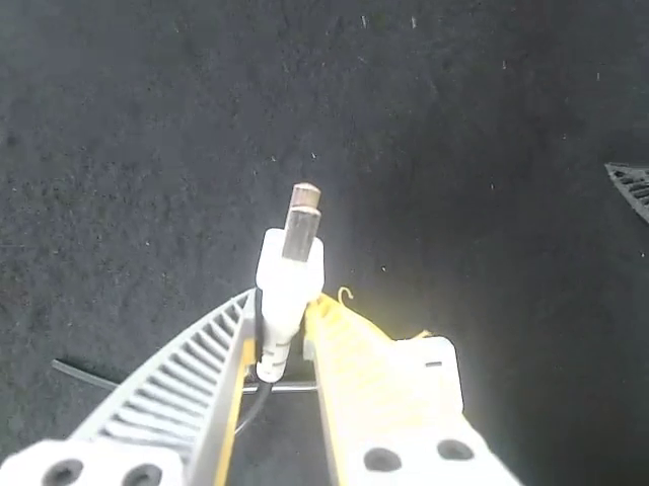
[request] Please determine how far apart the spot at (x=95, y=125) and the spot at (x=626, y=280) are.
1) 116 mm 2) 396 mm 3) 175 mm 4) 263 mm
[reply] 4) 263 mm
[request] Depth to the spot at (x=626, y=280), please.
1) 425 mm 2) 196 mm 3) 90 mm 4) 41 mm
[reply] 2) 196 mm
[request] How far back from the spot at (x=558, y=333) is the spot at (x=95, y=125) along the optical axis?
1) 27 mm 2) 48 mm
[reply] 2) 48 mm
[request] How far is the spot at (x=439, y=106) to the spot at (x=558, y=333)?
1) 64 mm 2) 114 mm
[reply] 2) 114 mm
[request] Roughly how far is the spot at (x=216, y=271) from the spot at (x=162, y=148) in the actual scene?
1) 122 mm 2) 71 mm 3) 41 mm
[reply] 2) 71 mm
[request] Tell me if the spot at (x=216, y=271) is nearer to the camera than 400 mm.
1) Yes 2) No
[reply] 1) Yes
[request] the depth at the spot at (x=162, y=148)?
1) 1056 mm 2) 2231 mm 3) 500 mm 4) 237 mm
[reply] 4) 237 mm
